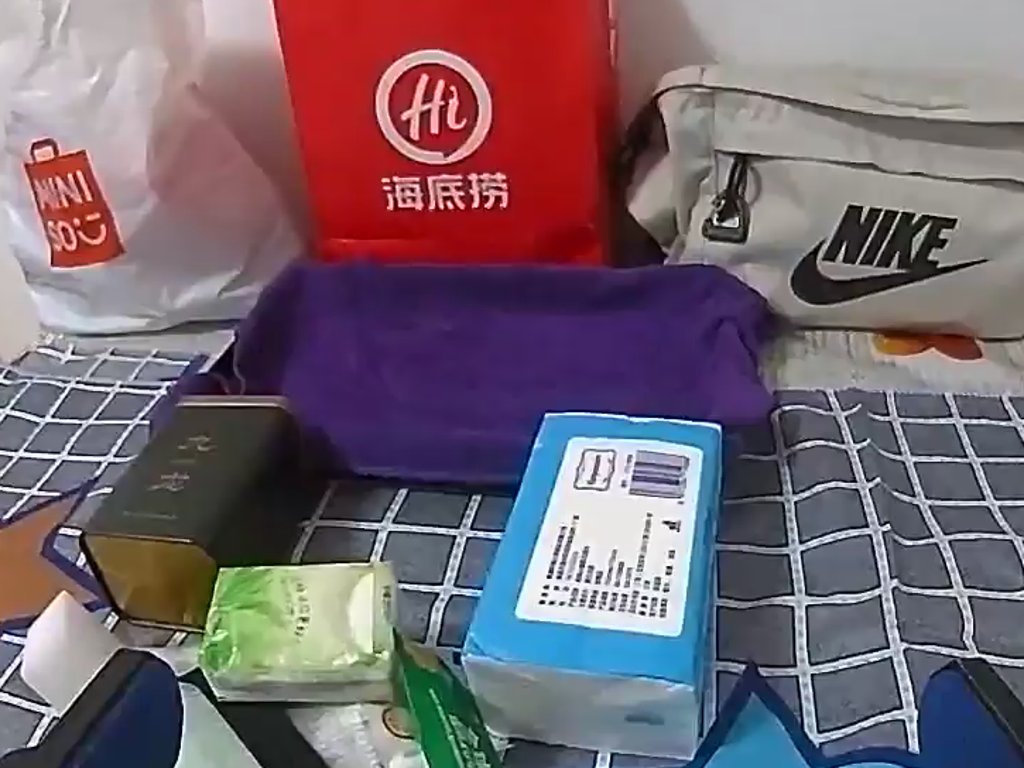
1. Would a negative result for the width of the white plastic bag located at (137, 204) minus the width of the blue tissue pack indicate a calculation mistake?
yes
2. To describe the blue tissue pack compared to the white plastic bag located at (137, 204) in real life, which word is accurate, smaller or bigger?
smaller
